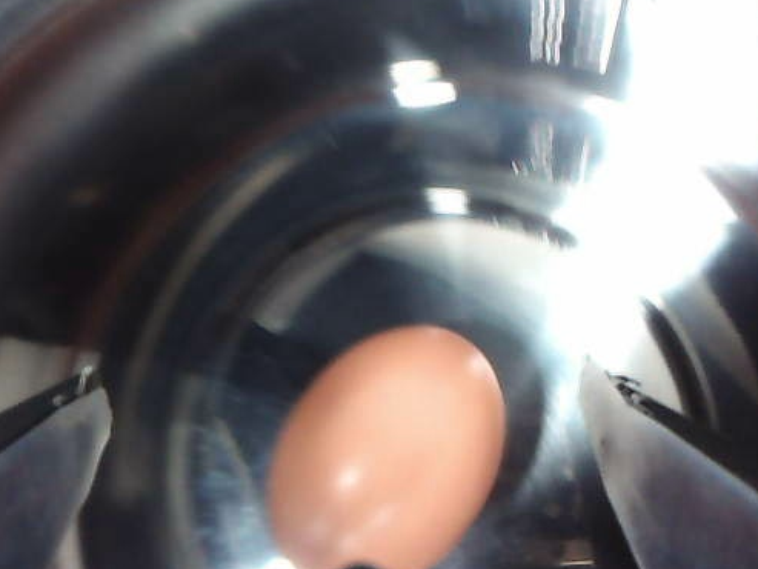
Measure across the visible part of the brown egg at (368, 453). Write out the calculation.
Physical size ≈ 4.5 cm
Edges: (274, 453), (502, 453)
Apparent size = 502 − 274 = 228 px
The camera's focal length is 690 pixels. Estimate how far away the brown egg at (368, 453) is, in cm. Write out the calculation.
Depth = focal length × physical size / apparent size = 690 × 4.5 / 228 = 13.6 cm
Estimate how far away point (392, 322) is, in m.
0.18
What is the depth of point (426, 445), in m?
0.13
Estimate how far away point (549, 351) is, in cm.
17.4
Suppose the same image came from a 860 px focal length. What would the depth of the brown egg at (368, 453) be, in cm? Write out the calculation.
Depth = focal length × physical size / apparent size = 860 × 4.5 / 228 = 17.0 cm
